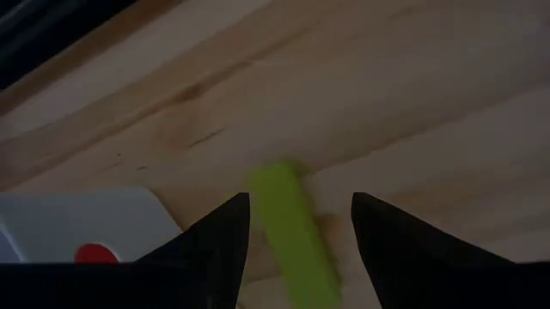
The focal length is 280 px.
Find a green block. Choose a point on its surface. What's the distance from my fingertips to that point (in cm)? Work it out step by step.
Where the fingertips would meet: pixel (302, 205), depth ≈ 11.0 cm
Green block: pixel (279, 196), depth ≈ 14.5 cm
Forward = object depth - fingertip depth = 14.5 - 11.0 = 3.5 cm
Right of the fingertips ≈ -0.9 cm
Down from the fingertips ≈ 0.2 cm
Distance = √(forward² + right² + down²) = √(3.5² + (-0.9)² + 0.2²) = 3.6 cm
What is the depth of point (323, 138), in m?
0.14
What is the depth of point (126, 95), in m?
0.17
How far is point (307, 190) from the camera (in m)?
0.14
